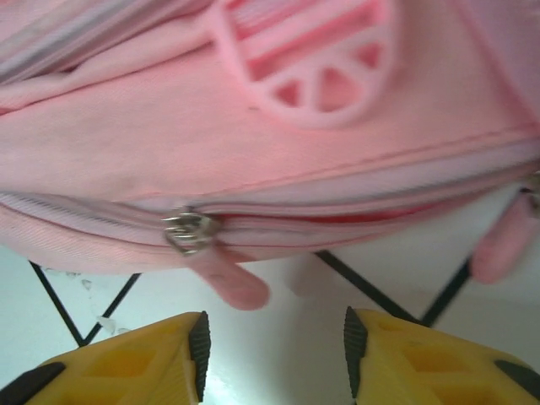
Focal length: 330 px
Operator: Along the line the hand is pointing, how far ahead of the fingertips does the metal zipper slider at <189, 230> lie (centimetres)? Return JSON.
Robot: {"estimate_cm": 1.3}
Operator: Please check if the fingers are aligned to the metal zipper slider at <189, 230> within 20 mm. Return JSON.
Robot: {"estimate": false}
